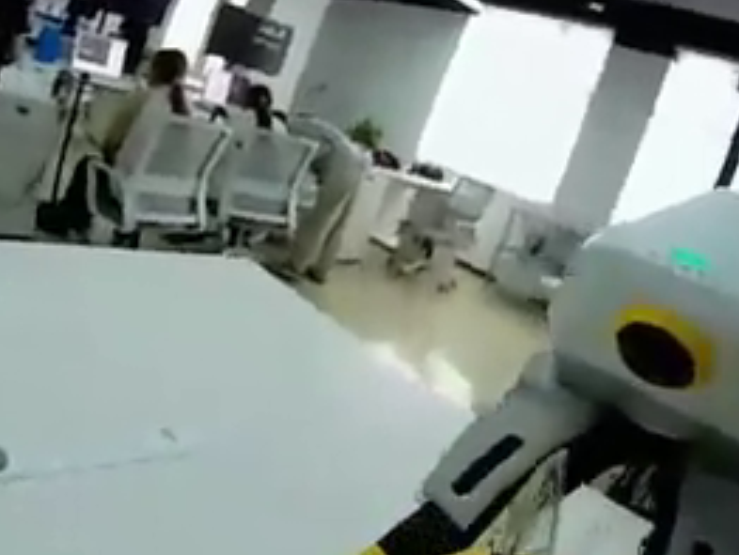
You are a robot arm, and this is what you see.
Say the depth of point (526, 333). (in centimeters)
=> 444 centimeters
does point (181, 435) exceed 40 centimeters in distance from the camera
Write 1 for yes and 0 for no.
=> 1
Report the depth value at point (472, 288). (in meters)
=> 5.23 meters
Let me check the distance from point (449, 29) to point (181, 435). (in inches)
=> 230 inches
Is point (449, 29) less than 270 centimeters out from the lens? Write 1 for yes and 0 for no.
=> 0
